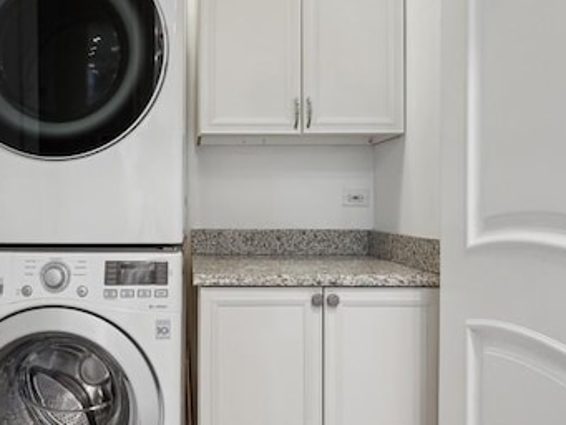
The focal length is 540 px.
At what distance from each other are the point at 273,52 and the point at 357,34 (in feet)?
0.98

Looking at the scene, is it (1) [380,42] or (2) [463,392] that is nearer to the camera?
(2) [463,392]

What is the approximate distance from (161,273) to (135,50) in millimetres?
594

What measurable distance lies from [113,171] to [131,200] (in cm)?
9

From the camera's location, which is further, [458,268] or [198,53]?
[198,53]

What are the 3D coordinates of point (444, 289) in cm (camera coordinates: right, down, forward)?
(33, 16, 119)

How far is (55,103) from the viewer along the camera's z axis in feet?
4.45

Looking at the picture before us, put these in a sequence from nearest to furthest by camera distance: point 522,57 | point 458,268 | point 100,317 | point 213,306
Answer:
point 522,57 < point 458,268 < point 100,317 < point 213,306

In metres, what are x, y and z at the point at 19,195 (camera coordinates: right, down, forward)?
(-0.70, -0.05, 1.33)

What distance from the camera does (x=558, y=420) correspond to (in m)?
0.86

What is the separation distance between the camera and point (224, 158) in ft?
7.27

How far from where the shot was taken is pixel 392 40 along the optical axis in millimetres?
1949

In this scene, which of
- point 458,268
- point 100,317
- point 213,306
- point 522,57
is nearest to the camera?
point 522,57

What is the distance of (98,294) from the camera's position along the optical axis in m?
1.33

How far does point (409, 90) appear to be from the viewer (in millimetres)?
1960

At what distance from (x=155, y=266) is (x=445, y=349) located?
0.71m

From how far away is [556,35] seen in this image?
86cm

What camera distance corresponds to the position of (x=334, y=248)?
2259mm

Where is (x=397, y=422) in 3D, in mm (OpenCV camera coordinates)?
(324, 618, 1651)

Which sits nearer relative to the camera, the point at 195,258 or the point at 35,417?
the point at 35,417

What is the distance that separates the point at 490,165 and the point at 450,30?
1.01 feet

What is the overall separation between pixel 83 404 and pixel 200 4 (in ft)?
4.46

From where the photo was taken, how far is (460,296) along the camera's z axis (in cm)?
112
